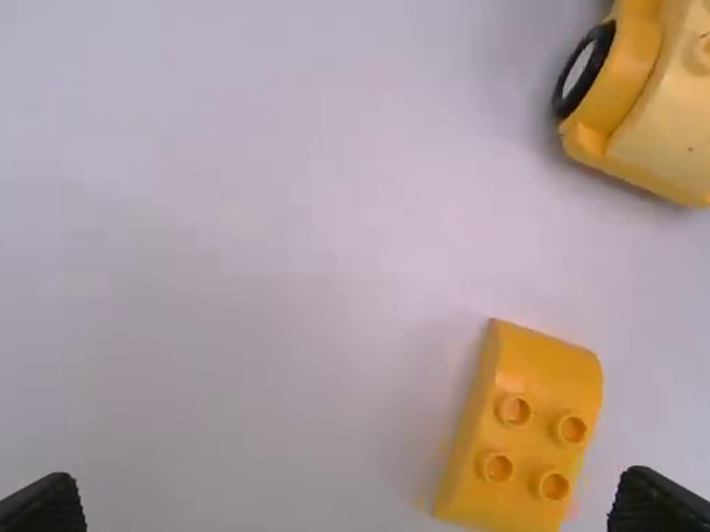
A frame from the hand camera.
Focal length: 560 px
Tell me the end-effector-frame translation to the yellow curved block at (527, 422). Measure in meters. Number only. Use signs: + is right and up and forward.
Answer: [0.048, -0.022, 0.049]
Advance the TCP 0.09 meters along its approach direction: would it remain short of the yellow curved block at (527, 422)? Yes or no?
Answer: no
